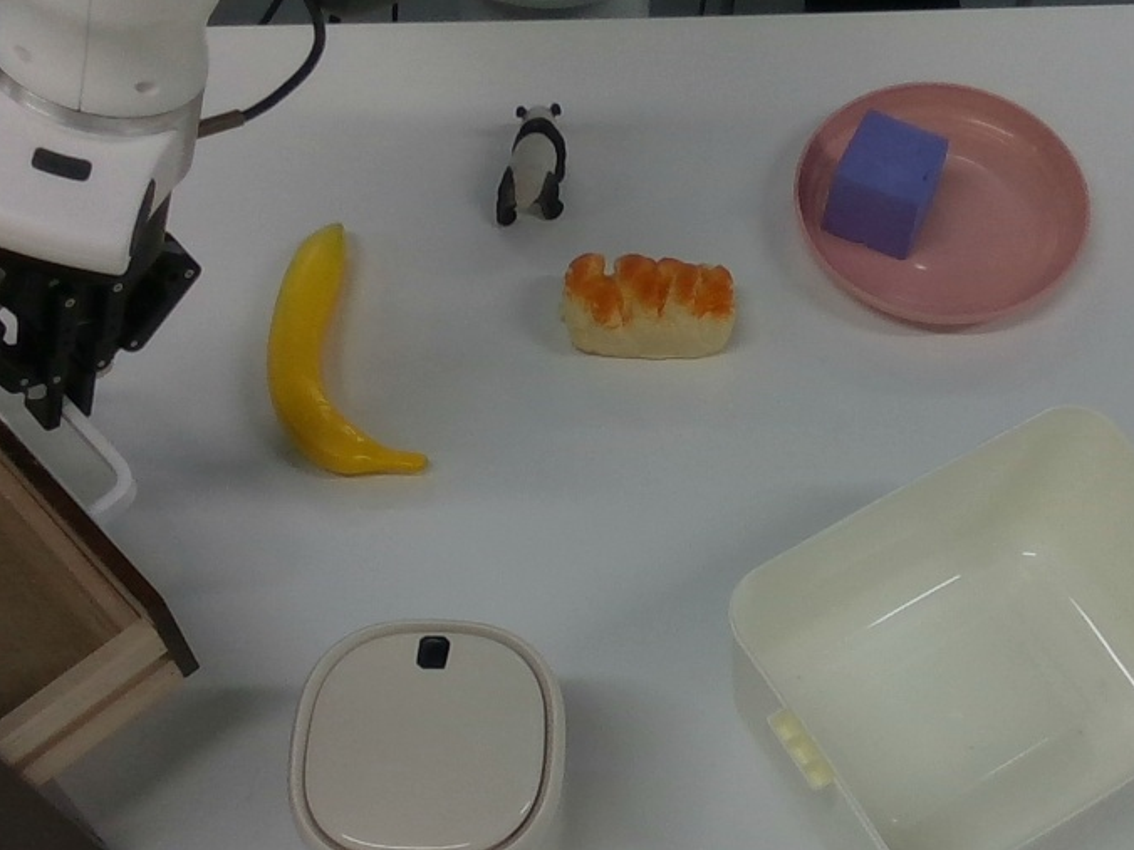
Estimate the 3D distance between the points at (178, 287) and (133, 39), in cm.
20.2
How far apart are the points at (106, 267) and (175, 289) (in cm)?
16.4
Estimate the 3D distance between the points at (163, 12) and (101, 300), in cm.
19.5
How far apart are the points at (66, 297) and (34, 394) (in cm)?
8.0
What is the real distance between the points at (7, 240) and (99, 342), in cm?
15.8
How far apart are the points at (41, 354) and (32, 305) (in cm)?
4.0
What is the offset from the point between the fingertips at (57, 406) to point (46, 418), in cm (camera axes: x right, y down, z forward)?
0.0, 0.8, -1.5
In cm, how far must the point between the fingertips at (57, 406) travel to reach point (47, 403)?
2.3
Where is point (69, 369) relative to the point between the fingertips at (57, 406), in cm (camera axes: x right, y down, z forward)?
1.1, -1.8, -1.2
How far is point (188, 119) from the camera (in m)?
0.62
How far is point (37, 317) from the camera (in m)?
0.70
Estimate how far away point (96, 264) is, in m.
0.59
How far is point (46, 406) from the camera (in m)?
0.76
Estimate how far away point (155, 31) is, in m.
0.56
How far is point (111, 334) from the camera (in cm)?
73.8
